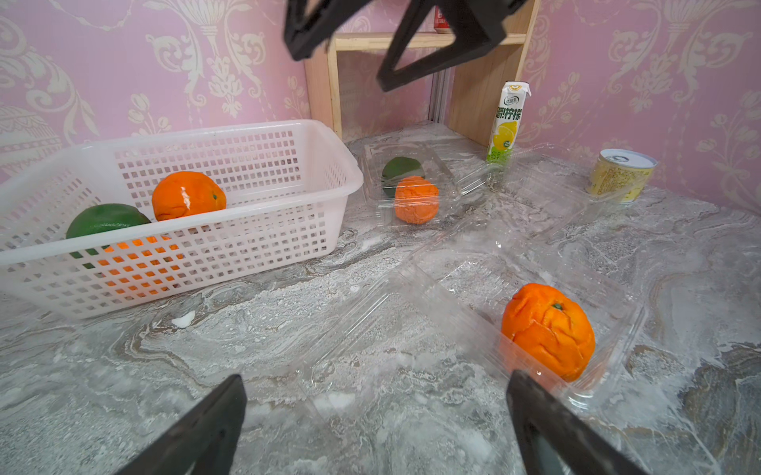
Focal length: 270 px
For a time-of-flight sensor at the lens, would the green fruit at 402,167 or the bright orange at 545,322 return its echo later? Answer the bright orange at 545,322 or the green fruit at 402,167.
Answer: The green fruit.
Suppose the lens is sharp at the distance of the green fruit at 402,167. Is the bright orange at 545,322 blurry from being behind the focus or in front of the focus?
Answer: In front of the focus.
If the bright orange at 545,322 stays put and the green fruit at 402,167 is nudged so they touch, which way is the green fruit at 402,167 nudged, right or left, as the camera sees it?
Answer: Right.
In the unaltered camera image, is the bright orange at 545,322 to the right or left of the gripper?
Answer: Right.
